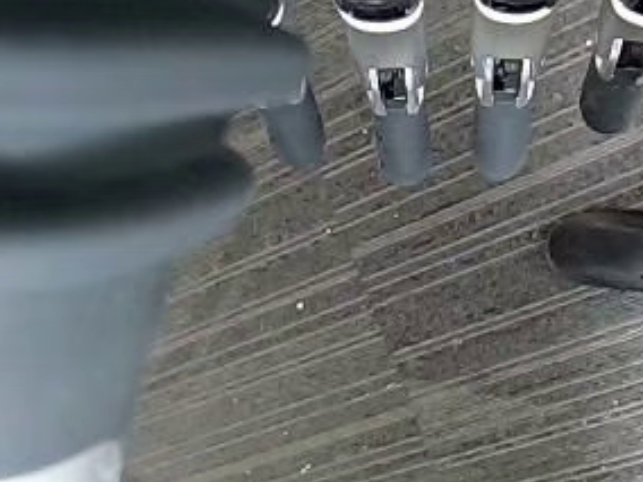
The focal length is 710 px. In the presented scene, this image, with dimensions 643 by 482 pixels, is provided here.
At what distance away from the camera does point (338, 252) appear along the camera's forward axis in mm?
696

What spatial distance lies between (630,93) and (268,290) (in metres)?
0.561

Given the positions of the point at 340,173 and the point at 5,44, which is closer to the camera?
the point at 5,44

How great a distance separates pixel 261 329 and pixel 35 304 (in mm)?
691

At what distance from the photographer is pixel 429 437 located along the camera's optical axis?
679mm

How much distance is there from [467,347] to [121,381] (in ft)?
2.001

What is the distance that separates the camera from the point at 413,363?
0.677m

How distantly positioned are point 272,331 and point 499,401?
0.239m

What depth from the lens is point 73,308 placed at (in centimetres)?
5.9

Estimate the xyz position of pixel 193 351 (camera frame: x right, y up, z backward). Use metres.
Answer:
(-0.132, -0.119, -0.777)

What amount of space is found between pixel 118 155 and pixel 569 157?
23.05 inches

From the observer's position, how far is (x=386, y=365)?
0.689 meters

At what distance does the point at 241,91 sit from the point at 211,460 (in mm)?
772

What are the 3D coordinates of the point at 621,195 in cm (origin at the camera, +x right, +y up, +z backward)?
(25.4, 3.8, -57.8)

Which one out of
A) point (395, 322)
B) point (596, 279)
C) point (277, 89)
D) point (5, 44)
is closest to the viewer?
point (5, 44)

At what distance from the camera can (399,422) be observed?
690 millimetres

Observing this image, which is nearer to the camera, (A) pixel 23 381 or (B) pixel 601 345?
(A) pixel 23 381

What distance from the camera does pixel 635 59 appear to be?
17.6 centimetres

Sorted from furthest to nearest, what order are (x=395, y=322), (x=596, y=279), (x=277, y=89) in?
(x=395, y=322) → (x=596, y=279) → (x=277, y=89)

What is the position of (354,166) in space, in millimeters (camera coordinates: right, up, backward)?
(32, 69, -678)

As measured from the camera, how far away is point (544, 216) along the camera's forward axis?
60.9 centimetres

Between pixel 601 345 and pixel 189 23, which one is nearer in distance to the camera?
pixel 189 23

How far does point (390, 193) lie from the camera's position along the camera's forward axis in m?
0.666
